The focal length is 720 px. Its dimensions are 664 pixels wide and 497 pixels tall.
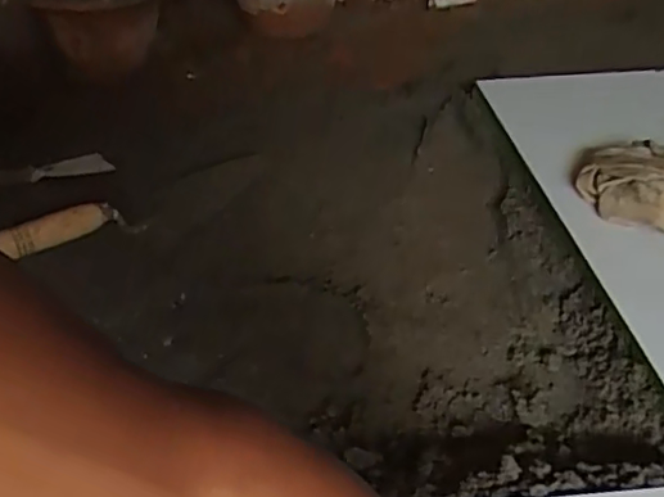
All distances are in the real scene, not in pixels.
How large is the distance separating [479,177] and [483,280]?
0.593ft

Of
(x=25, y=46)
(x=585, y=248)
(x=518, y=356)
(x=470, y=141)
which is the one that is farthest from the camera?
(x=25, y=46)

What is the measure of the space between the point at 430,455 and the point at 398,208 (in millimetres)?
330

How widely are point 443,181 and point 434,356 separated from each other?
0.28 m

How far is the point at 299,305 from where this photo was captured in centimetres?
70.7

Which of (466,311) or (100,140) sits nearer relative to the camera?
(466,311)

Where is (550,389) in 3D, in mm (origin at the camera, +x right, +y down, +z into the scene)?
(186, 120, 633)

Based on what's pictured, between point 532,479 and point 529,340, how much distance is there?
168mm

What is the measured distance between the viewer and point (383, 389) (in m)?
0.63

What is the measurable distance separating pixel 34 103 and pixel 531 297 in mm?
939

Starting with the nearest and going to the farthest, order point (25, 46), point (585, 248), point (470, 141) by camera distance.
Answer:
point (585, 248), point (470, 141), point (25, 46)

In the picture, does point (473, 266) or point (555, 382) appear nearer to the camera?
point (555, 382)

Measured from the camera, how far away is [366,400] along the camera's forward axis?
627mm

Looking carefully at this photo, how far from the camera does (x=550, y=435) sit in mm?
593

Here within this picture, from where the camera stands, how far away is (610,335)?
658 mm

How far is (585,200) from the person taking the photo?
2.498 feet

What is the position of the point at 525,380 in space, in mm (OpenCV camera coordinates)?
(168, 114, 641)

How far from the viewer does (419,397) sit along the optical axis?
0.63m

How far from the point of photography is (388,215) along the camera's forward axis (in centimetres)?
81.3

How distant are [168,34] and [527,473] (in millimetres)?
910

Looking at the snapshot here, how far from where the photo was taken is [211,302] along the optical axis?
712mm

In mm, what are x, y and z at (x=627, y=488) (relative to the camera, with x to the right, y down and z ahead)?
(206, 167, 524)
